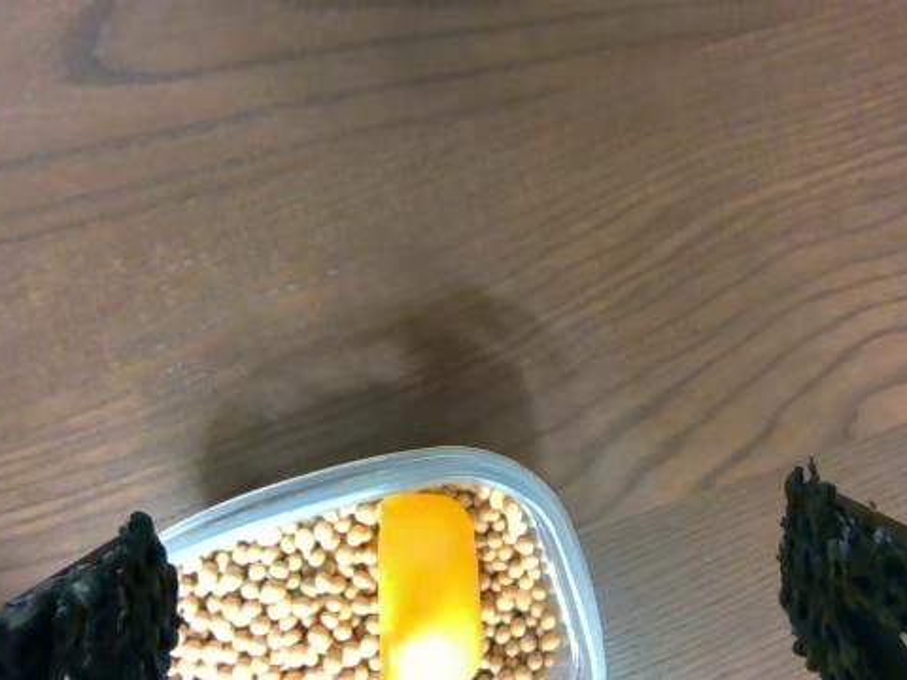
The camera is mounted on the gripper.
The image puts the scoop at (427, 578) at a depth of 18.3 cm.
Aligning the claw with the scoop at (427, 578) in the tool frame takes 0.8 cm left and 7.1 cm down.
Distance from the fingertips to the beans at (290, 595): 13.9 cm.
